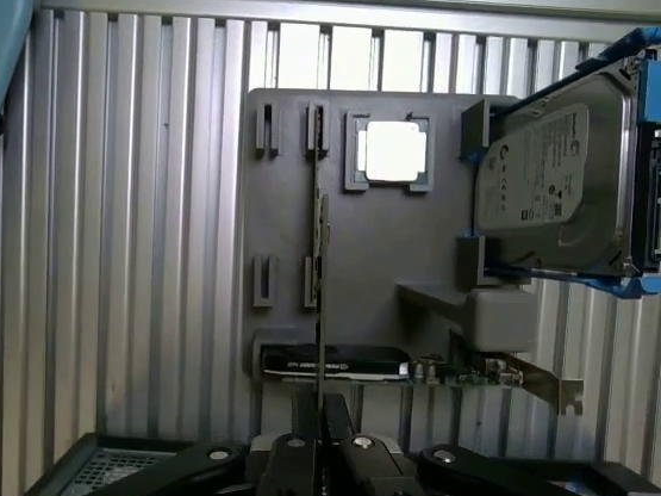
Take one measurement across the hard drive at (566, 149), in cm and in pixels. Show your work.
Physical size: about 10.3 cm
Opposite edges: (566, 81), (566, 273)
Size in the image = 273 - 81 = 192 px
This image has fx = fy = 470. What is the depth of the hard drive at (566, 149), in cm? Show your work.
Distance from the camera = focal length * physical size / size in the image = 470 * 10.3 / 192 = 25.2 cm
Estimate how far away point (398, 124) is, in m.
0.337
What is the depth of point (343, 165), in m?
0.350
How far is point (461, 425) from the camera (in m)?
0.369
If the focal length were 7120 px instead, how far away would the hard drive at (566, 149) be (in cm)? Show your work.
Distance from the camera = focal length * physical size / size in the image = 7120 * 10.3 / 192 = 382.0 cm
